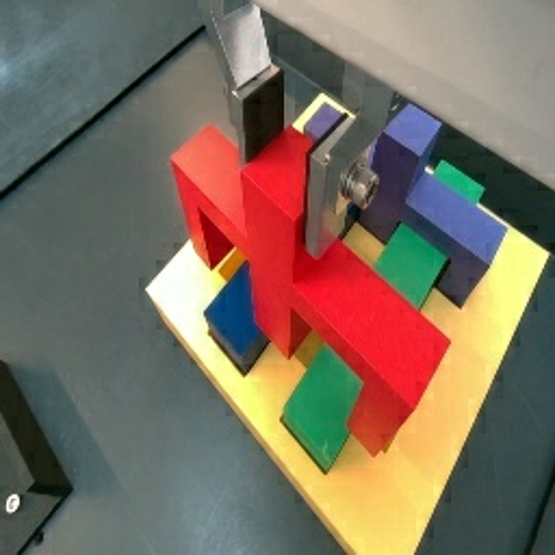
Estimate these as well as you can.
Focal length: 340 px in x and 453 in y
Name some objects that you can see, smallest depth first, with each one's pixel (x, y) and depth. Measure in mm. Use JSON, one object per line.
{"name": "green block", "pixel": [319, 406], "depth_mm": 206}
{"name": "yellow board", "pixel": [382, 504], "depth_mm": 208}
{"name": "purple block", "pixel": [399, 155], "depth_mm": 224}
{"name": "blue block", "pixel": [230, 321], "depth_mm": 229}
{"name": "purple block", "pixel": [449, 222], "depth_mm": 232}
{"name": "black metal part", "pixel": [29, 467], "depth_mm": 235}
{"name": "green block", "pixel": [408, 263], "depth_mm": 240}
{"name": "green block", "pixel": [452, 176], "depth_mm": 268}
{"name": "purple block", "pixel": [326, 115], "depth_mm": 277}

